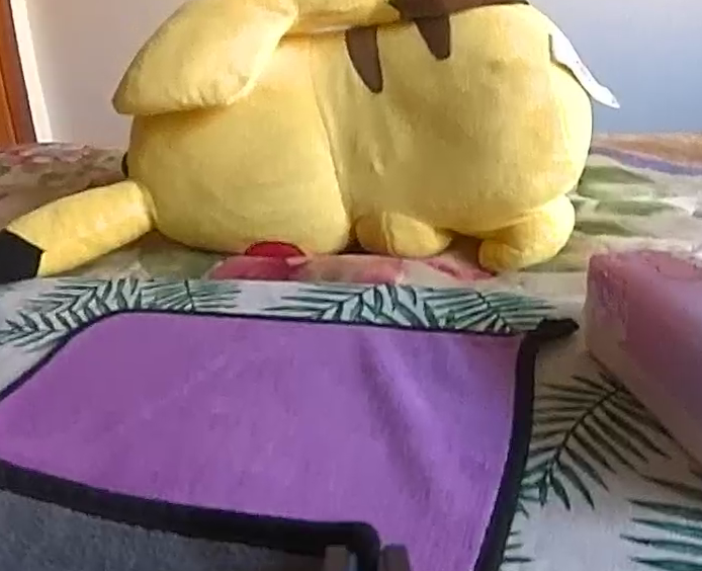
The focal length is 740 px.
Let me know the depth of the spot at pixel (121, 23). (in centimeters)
Approximately 169 centimeters
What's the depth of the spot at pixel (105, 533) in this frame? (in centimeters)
Approximately 16 centimeters
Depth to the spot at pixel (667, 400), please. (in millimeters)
Approximately 309 millimeters
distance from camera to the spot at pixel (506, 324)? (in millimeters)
Approximately 416 millimeters
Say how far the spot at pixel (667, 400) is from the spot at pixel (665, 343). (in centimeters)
Approximately 3 centimeters
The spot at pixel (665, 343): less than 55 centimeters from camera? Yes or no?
Yes
